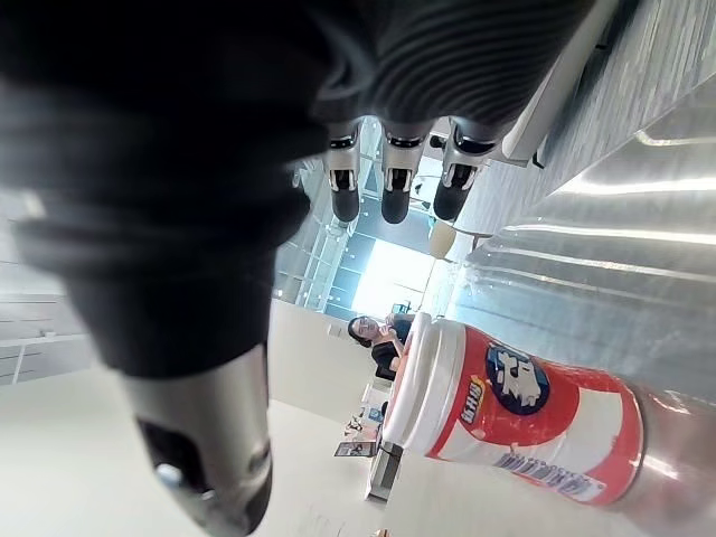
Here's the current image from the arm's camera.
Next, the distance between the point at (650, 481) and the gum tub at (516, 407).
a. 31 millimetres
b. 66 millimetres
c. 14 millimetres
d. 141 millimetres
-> b.
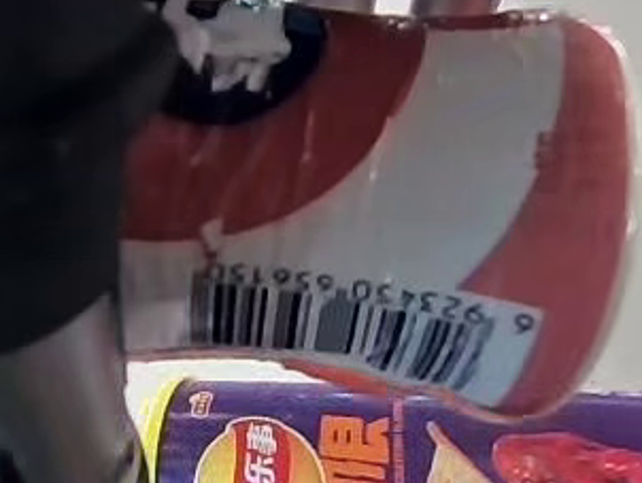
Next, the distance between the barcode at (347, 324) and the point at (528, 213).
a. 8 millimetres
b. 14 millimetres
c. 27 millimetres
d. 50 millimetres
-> c.
